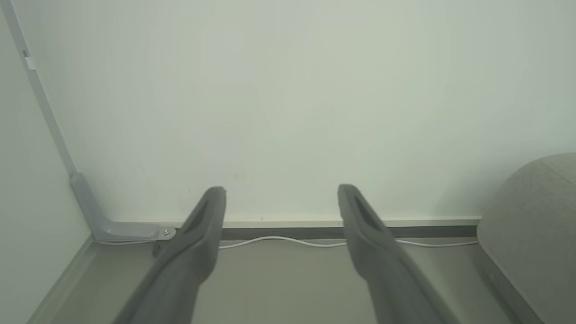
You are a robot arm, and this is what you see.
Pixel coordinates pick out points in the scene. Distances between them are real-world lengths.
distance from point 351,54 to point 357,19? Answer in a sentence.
Measured point to point, point 351,54 and point 357,19 are 60 millimetres apart.
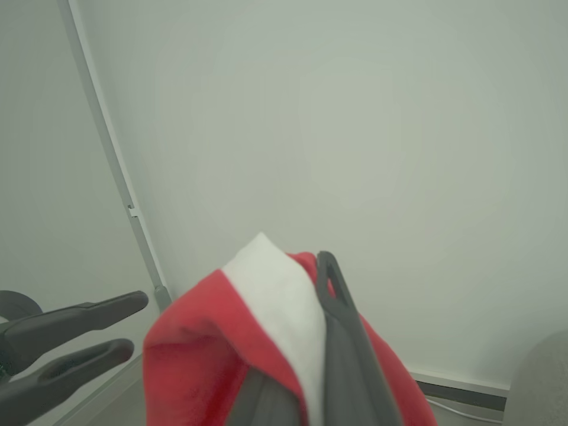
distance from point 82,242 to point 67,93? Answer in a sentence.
Measured point to point, point 82,242 and point 67,93 are 358 millimetres apart.
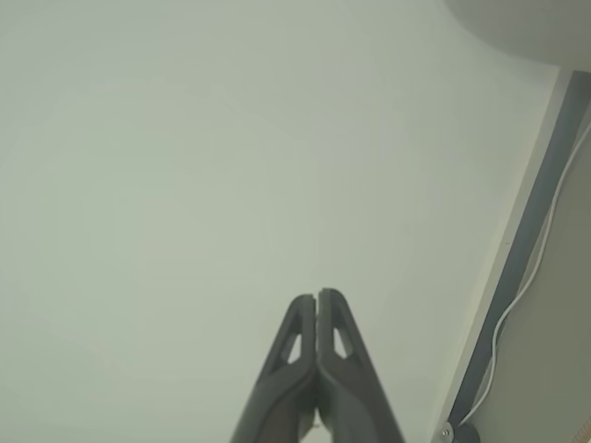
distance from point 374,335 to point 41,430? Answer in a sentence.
Measured point to point, point 374,335 and point 41,430 are 638 millimetres apart.
